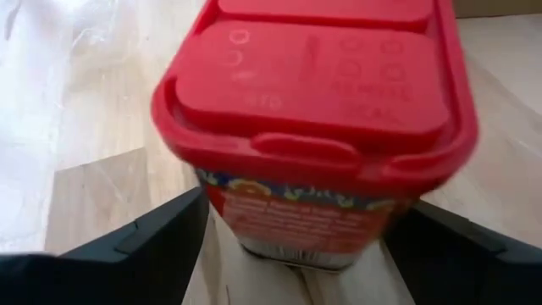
1. Pick the farther one: the spot at pixel (311, 272) or the red lid at (313, 93).
spot at pixel (311, 272)
2. Pick the farther one: the spot at pixel (135, 42) or the spot at pixel (459, 268).
spot at pixel (135, 42)
3. Pick the farther one: the spot at pixel (152, 72) or the spot at pixel (48, 166).
spot at pixel (152, 72)
4. Pick the farther one: the spot at pixel (332, 271) or the spot at pixel (467, 282).
spot at pixel (332, 271)
5. Can you estimate how far the spot at pixel (459, 268) is from the red lid at (313, 93) (centimeters)? Digits only.
5.6
6. Please determine how far apart the spot at pixel (311, 272) and the spot at pixel (152, 72) are. In centimeters, please. Digits only.
14.0
